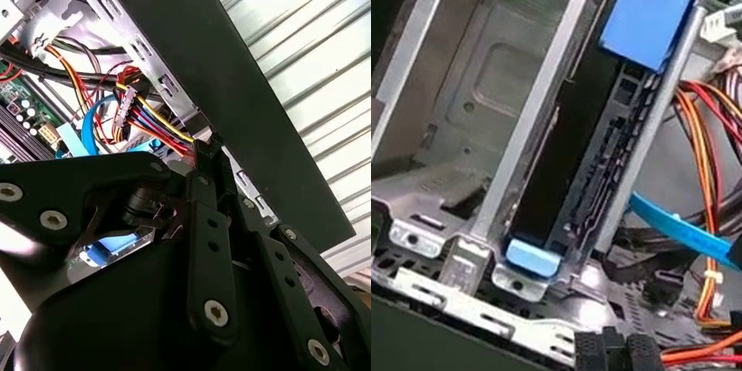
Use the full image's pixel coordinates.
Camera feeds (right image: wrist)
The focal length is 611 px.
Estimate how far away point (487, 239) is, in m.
0.196
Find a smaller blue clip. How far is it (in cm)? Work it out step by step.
Location: (531, 254)
Edges: (507, 248), (558, 270)
Size in pixels = sqrt((558 - 507)^2 + (270 - 248)^2) = 56 px
Physical size ≈ 1.7 cm
Depth = focal length * physical size / size in pixels = 611 * 1.7 / 56 = 18.5 cm
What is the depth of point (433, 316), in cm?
18.3
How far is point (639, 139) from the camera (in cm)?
20.3
